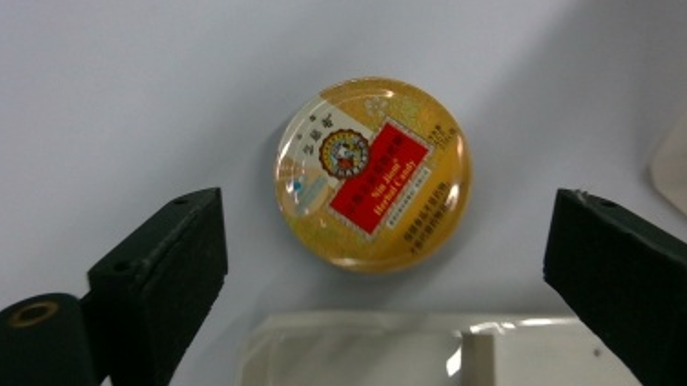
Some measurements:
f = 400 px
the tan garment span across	no tan garment visible
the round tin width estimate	2.7 inches
